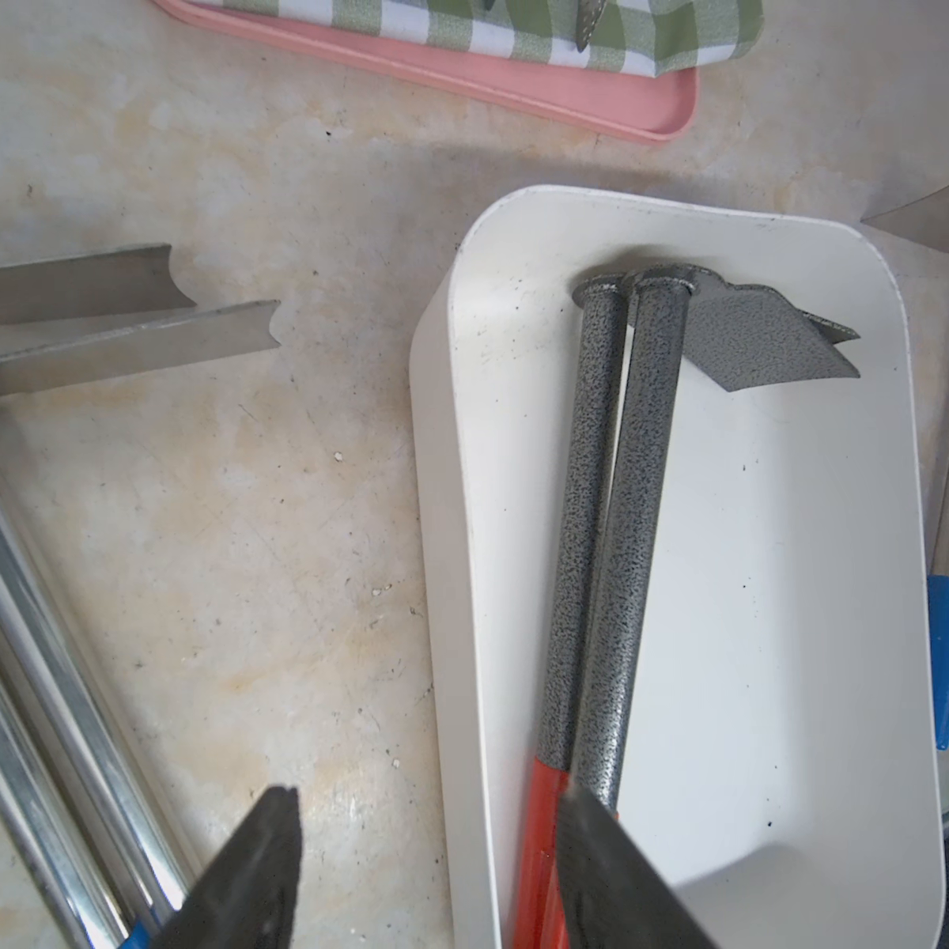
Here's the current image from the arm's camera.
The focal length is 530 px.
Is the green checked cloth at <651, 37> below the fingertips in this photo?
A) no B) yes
A
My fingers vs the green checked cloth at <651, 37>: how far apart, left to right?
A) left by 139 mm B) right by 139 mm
B
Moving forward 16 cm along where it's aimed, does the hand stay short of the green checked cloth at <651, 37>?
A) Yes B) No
A
